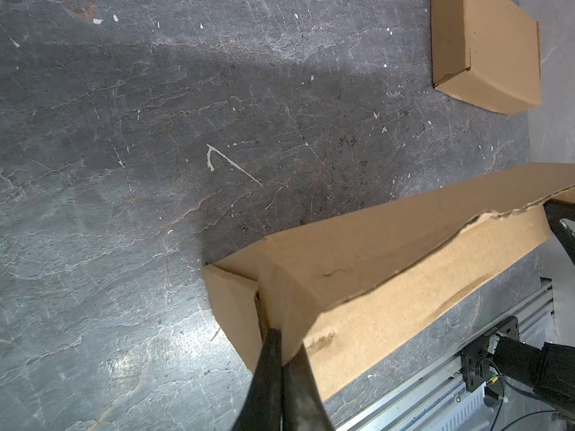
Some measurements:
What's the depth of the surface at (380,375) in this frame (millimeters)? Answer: 360
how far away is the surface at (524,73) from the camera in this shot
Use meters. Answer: 0.460
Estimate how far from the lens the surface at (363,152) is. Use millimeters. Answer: 339
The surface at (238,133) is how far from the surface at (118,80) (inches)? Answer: 4.4
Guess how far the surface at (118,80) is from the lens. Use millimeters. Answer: 205
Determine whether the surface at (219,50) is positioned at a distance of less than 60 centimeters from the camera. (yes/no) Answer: Yes
